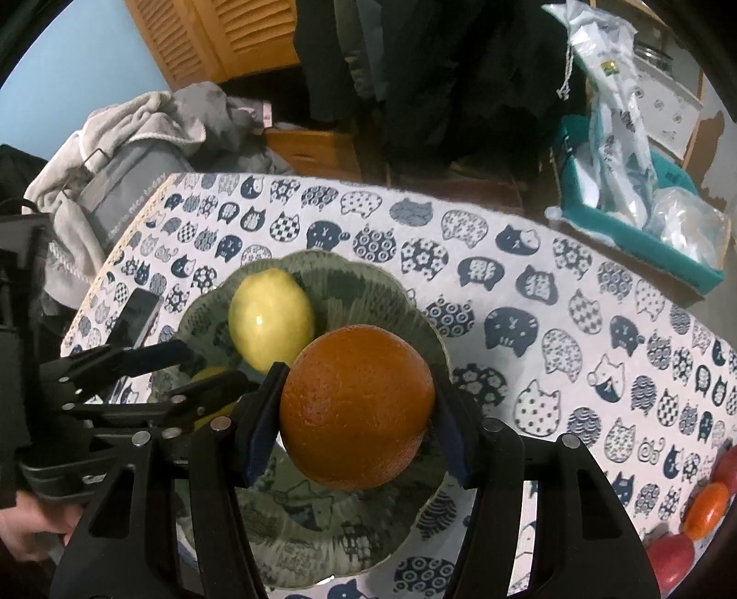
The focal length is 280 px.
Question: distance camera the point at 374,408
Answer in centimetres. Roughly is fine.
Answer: The camera is separated from the point at 374,408 by 8 cm.

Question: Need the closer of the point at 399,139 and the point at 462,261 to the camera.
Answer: Looking at the point at 399,139 and the point at 462,261, what sits nearer the lens is the point at 462,261.

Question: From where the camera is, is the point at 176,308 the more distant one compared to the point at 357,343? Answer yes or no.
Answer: yes

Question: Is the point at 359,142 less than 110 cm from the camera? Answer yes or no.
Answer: yes

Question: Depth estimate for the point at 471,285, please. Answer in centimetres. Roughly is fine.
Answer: In this image, the depth of the point at 471,285 is roughly 21 cm.

